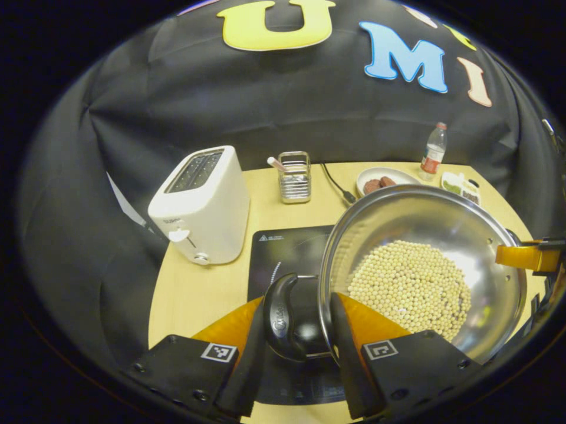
Q: From this vantage point, how far off is the white toaster seen at (202,206) (cm)? Digits only.
A: 25.2
Q: How far does the camera sit from the steel pot seen at (432,229) (cm)? Digits only.
A: 20.0
Q: Find the distance between the black induction cooktop seen at (288,250) and the camera. In cm, please. Digits only.
A: 30.6
Q: Looking at this photo, is pixel (227,216) farther from the camera than pixel (300,86)? (Y/N)
A: N
Q: Which is nearer to us in this shot, pixel (273,263) or pixel (374,174)?
A: pixel (273,263)
